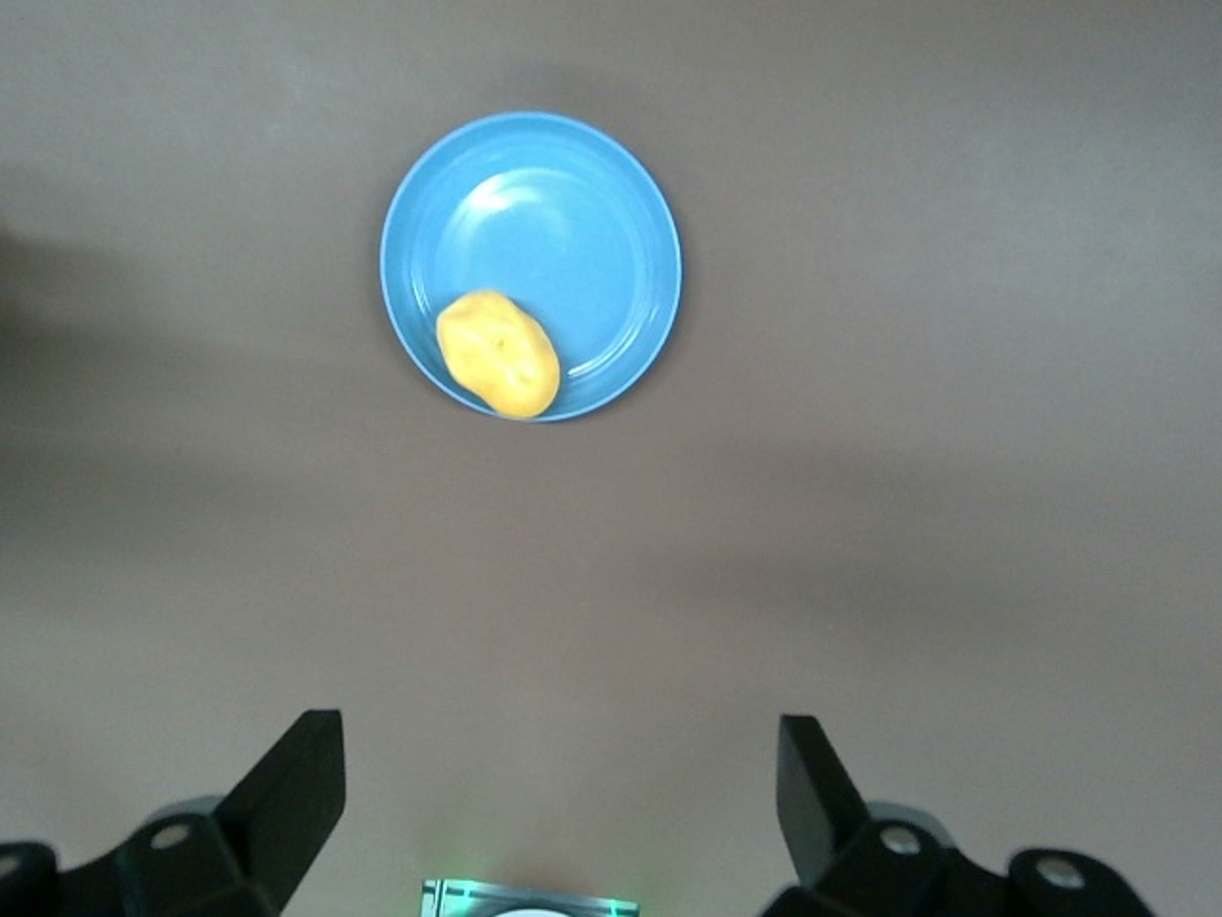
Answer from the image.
* **the blue plate depth estimate:** 0.494m
* **approx. length of the yellow potato:** 0.088m
* **estimated 3D distance, the yellow potato @ (499, 352) to the blue plate @ (527, 205):** 0.105m
* **estimated width of the yellow potato:** 0.062m
* **camera-to-yellow potato distance:** 0.474m
